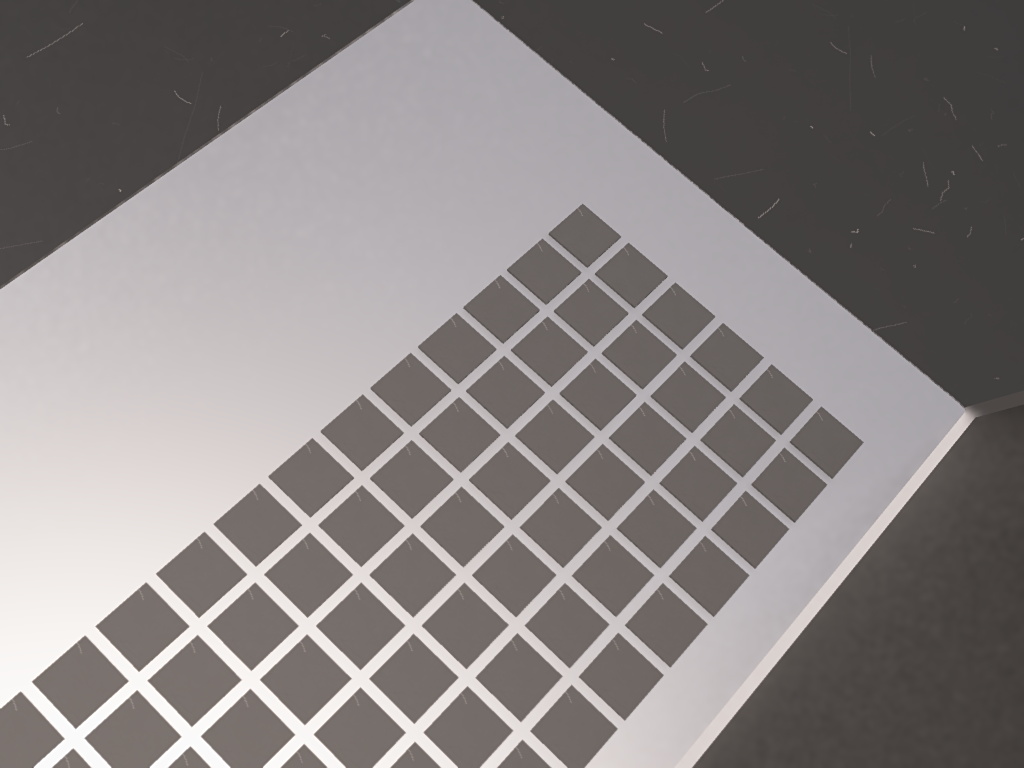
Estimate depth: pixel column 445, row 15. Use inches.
Approx. 16.1 inches.
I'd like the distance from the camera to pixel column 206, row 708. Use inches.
Approx. 11.8 inches.
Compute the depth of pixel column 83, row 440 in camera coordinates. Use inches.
Approx. 12.8 inches.
